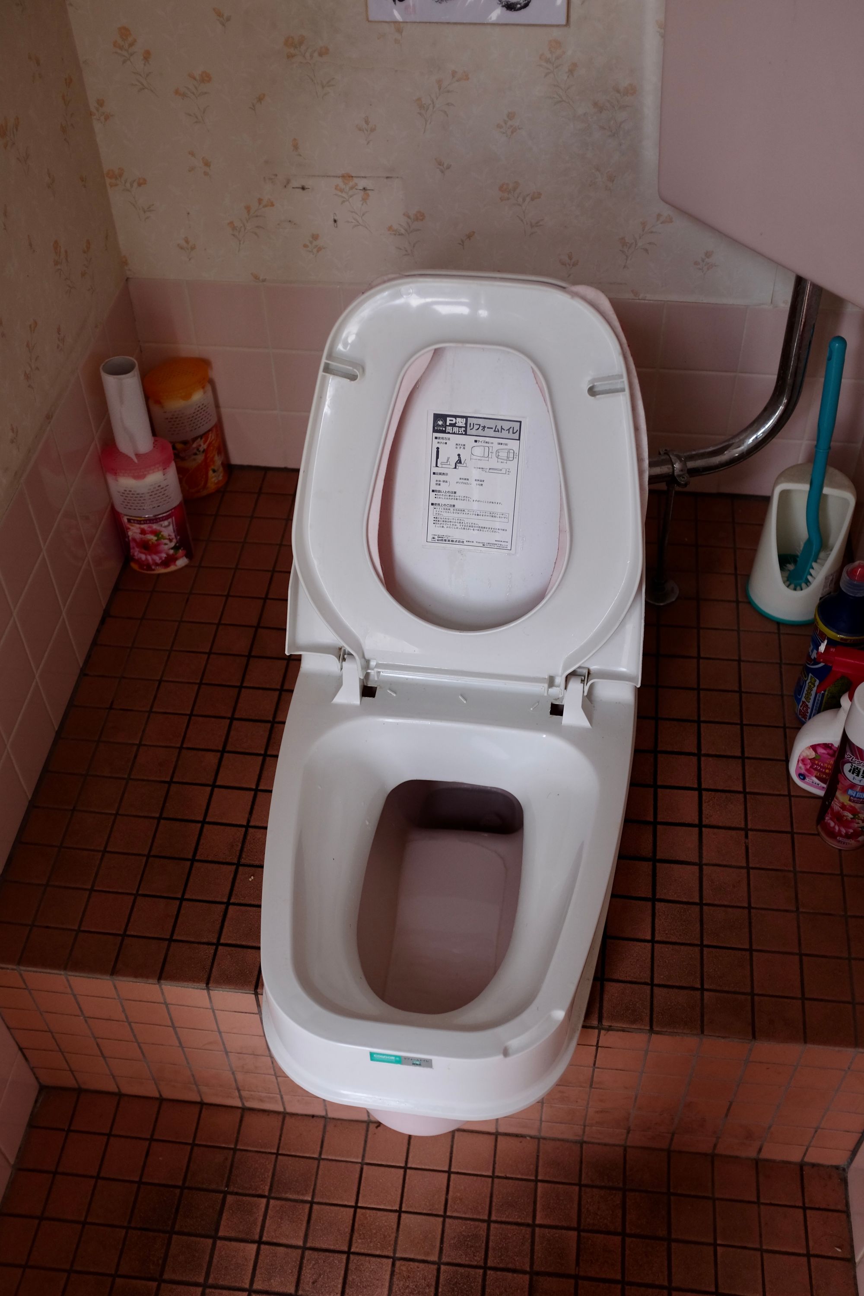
### How far away does the cleaning spray bottle located at (143, 477) sit from the point where this was shot? I need it in m. Just the number.
1.94

### Distance of the white toilet seat lid located at (580, 454) from the lens? I need it in m. Just the number.
1.54

### Roughly how far is the toilet brush located at (825, 430) from the white brush holder located at (793, 542) in the actual scene? I need it in m. Just the number.
0.19

### In this photo, does the plastic container with orange lid located at (188, 423) lie less than 0.93 m from the point the shot was taken from? True or false?
false

### depth of the white brush holder
I need it in m. Just the number.
1.96

### depth of the toilet brush
I need it in m. Just the number.
1.81

### Okay, the spot at (314, 25) versus the spot at (825, 157): which one's closer to the camera?
spot at (825, 157)

### So how far is the white toilet seat lid located at (580, 454) from the plastic container with orange lid located at (188, 423)? I need it in m. Just the number.
0.67

